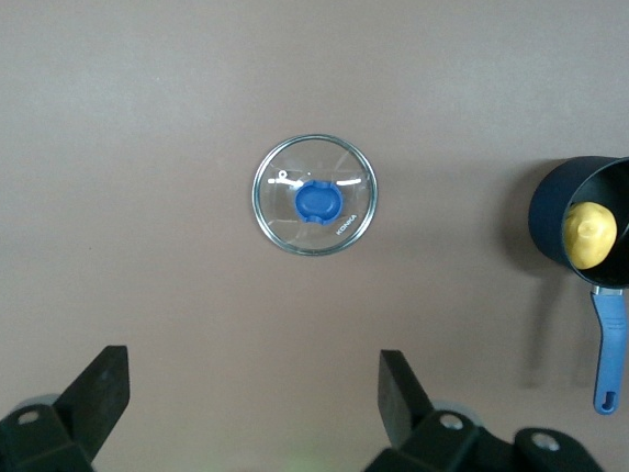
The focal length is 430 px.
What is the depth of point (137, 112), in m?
0.573
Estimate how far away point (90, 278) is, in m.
0.619
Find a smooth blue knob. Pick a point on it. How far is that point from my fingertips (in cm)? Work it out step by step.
Where the fingertips would meet: at (254, 374), depth ≈ 16.4 cm
Smooth blue knob: at (317, 198), depth ≈ 53.9 cm
Forward = object depth - fingertip depth = 53.9 - 16.4 = 37.5 cm
Right of the fingertips ≈ 5.7 cm
Down from the fingertips ≈ -8.1 cm
Straight-line distance = √(forward² + right² + down²) = √(37.5² + 5.7² + (-8.1)²) = 38.8 cm
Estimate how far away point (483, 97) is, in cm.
57.5
